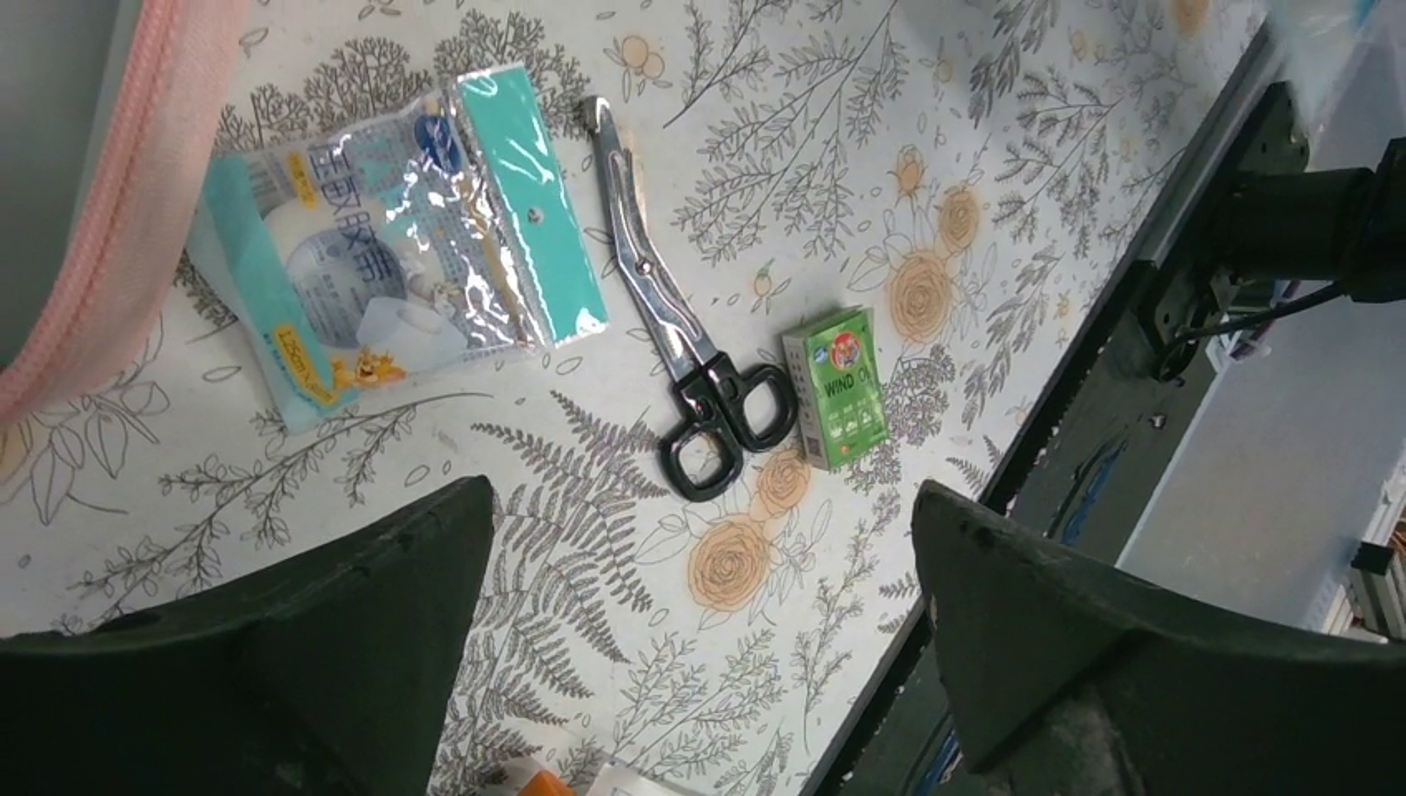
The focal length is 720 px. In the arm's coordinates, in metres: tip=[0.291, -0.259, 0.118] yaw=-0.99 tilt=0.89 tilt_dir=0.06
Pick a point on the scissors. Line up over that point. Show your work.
Scissors: at (715, 388)
Spot straight below the gripper: (534, 426)
Error right in the image: about 0.067 m
Error up in the image: about 0.010 m
Image right, in the arm's axes = (cos(yaw), sin(yaw)) = (cos(-0.99), sin(-0.99)) = (0.549, -0.836)
Image up, in the arm's axes = (-sin(yaw), cos(yaw)) = (0.836, 0.549)
Move = error right * image right + error up * image up = 0.067 * (0.549, -0.836) + 0.010 * (0.836, 0.549) = (0.045, -0.051) m
New position = tip + move = (0.291, -0.259) + (0.045, -0.051) = (0.336, -0.310) m
Distance to move = sqrt(0.045^2 + (-0.051)^2) = 0.068 m
Lined up before the move (within 0.02 m)? 0.068 >= 0.02, so no
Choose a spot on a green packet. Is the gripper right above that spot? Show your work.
Green packet: at (833, 365)
Spot straight below the gripper: (534, 426)
Error right in the image: about 0.114 m
Error up in the image: about 0.017 m
Image right, in the arm's axes = (cos(yaw), sin(yaw)) = (cos(-0.99), sin(-0.99)) = (0.549, -0.836)
Image up, in the arm's axes = (-sin(yaw), cos(yaw)) = (0.836, 0.549)
Move = error right * image right + error up * image up = 0.114 * (0.549, -0.836) + 0.017 * (0.836, 0.549) = (0.077, -0.086) m
New position = tip + move = (0.291, -0.259) + (0.077, -0.086) = (0.368, -0.345) m
Distance to move = sqrt(0.077^2 + (-0.086)^2) = 0.115 m
Lined up (within 0.02 m)? 0.115 >= 0.02, so no
